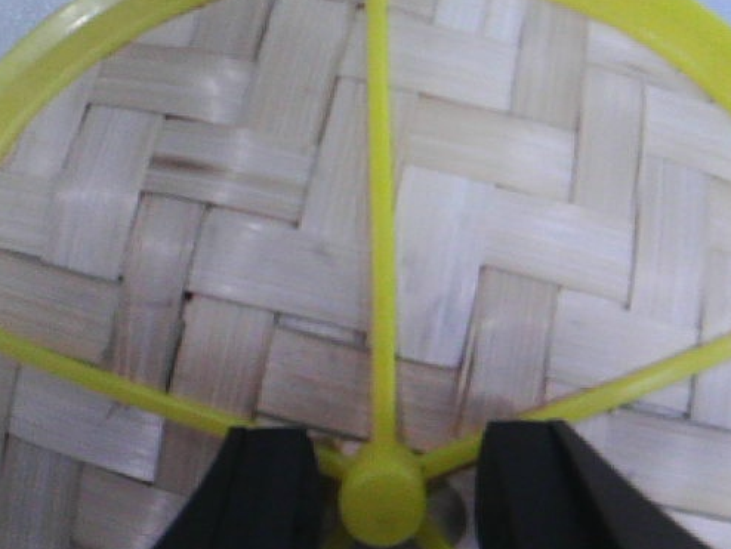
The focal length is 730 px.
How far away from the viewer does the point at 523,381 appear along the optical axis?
12.9 centimetres

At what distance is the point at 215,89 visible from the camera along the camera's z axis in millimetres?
142

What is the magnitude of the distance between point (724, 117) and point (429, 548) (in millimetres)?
101

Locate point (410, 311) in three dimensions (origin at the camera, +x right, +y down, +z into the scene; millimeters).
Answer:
(8, 7, 129)

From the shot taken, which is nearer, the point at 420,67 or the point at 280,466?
the point at 280,466

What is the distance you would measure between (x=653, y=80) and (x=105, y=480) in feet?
0.42

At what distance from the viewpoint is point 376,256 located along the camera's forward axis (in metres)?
0.13

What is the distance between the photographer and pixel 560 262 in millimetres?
133

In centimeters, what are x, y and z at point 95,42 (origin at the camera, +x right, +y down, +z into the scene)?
(-5.4, -4.6, 14.8)

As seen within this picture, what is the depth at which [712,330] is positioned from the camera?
136 mm

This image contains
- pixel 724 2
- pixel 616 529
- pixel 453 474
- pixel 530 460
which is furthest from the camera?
pixel 724 2

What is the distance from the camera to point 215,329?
0.13 m

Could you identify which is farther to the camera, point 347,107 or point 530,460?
point 347,107

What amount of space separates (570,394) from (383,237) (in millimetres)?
44

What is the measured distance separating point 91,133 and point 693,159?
117 millimetres

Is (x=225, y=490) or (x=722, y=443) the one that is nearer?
(x=225, y=490)

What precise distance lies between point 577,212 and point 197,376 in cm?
7.6

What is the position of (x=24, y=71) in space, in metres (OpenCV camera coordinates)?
(-0.068, -0.040, 0.149)

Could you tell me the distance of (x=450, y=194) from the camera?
0.13m

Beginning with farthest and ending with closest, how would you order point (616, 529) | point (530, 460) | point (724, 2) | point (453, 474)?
point (724, 2)
point (453, 474)
point (530, 460)
point (616, 529)

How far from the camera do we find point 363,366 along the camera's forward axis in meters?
0.13

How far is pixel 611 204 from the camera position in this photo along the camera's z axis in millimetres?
136

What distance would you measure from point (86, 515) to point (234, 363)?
0.134ft
